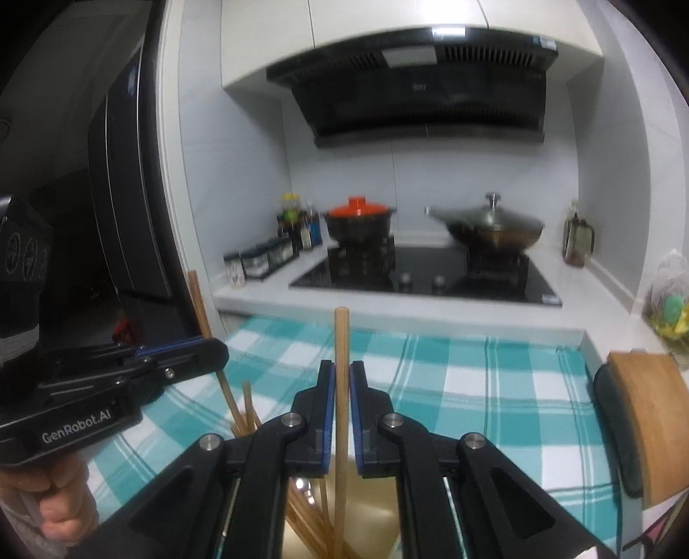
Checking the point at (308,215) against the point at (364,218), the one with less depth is the point at (364,218).
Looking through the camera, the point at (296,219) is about 105.8 cm away.
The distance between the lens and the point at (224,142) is 73.5 cm.
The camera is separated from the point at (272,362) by 54.4 cm.
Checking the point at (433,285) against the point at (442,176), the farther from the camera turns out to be the point at (442,176).
